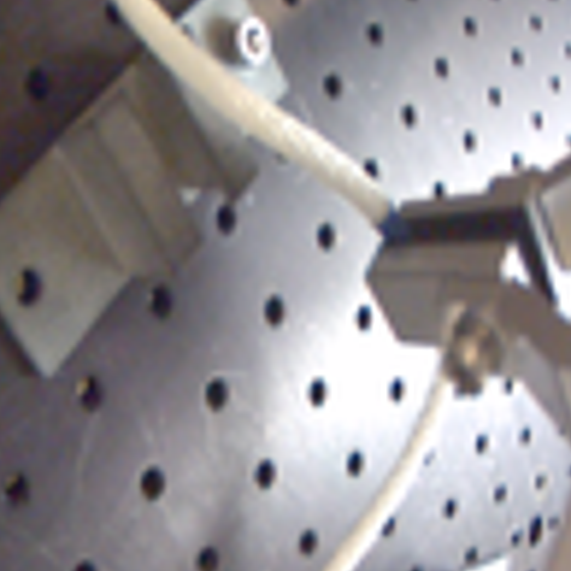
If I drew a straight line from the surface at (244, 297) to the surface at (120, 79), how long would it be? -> 58 millimeters
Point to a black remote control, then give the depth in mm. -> I can't spot any black remote control.
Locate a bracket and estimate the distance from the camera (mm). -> (91, 214), 143 millimeters
